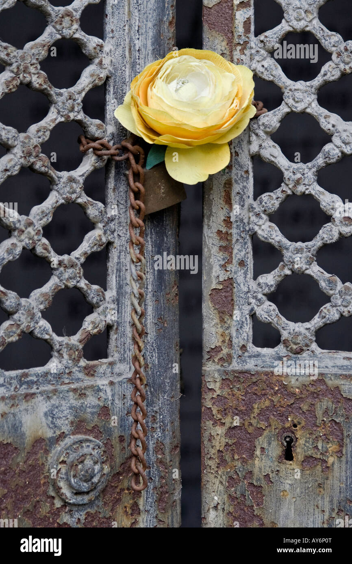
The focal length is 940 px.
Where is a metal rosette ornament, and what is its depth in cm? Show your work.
Position in the image: (79, 469)
Opposite edges: (74, 503), (85, 436)
Size in pixels = √((85 − 74)² + (503 − 436)²) = 68 px
Actual size ≈ 5.2 cm
Depth = focal length × actual size ÷ size in pixels = 940 × 5.2 ÷ 68 = 71.9 cm
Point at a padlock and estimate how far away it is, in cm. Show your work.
Position in the image: (161, 189)
Opposite edges: (152, 168), (168, 207)
Size in pixels = √((168 − 152)² + (207 − 168)²) = 42 px
Actual size ≈ 3.3 cm
Depth = focal length × actual size ÷ size in pixels = 940 × 3.3 ÷ 42 = 73.9 cm
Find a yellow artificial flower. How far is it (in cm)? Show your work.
Position in the image: (190, 110)
Opposite edges: (159, 144), (232, 63)
Size in pixels = √((232 − 159)² + (144 − 63)²) = 109 px
Actual size ≈ 8.2 cm
Depth = focal length × actual size ÷ size in pixels = 940 × 8.2 ÷ 109 = 70.7 cm
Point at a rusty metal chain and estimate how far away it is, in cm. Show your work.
Position in the image: (137, 286)
Opposite edges: (134, 137), (140, 489)
Size in pixels = √((140 − 134)² + (489 − 137)²) = 352 px
Actual size ≈ 27.1 cm
Depth = focal length × actual size ÷ size in pixels = 940 × 27.1 ÷ 352 = 72.4 cm
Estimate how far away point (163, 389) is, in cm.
76.4
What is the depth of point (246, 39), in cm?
74.8
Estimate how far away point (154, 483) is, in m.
0.764
